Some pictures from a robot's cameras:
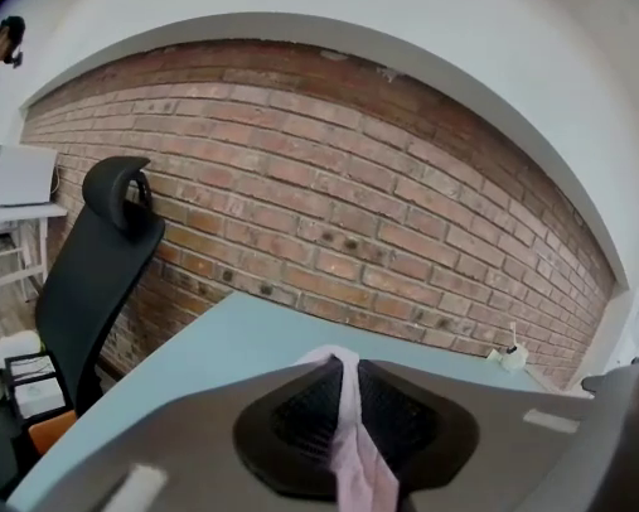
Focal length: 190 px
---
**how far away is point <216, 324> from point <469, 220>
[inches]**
25.6 inches

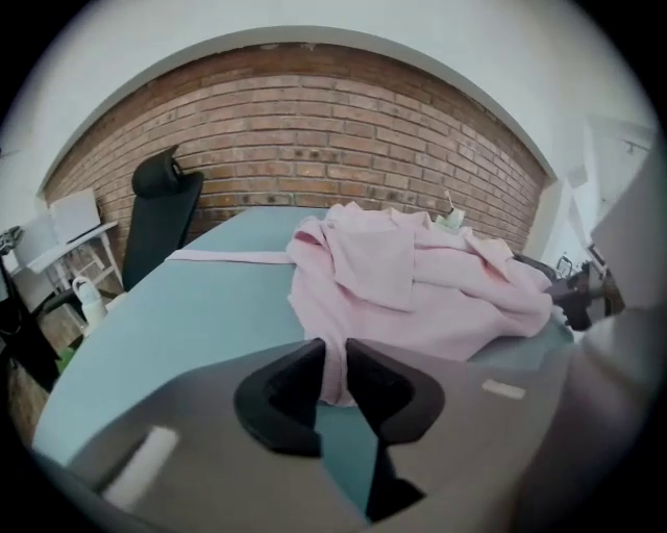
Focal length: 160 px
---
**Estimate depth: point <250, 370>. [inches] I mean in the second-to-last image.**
10.0 inches

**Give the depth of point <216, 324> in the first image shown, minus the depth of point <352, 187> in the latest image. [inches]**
-10.5 inches

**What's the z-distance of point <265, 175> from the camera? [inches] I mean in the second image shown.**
21.1 inches

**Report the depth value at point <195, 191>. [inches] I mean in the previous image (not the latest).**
18.1 inches

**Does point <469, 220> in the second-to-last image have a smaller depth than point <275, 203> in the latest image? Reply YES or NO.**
YES

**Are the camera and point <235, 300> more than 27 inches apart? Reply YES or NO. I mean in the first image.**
NO

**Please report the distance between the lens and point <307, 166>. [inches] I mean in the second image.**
21.3 inches

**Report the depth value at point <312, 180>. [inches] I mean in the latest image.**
22.4 inches

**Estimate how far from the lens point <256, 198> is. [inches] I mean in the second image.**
22.6 inches

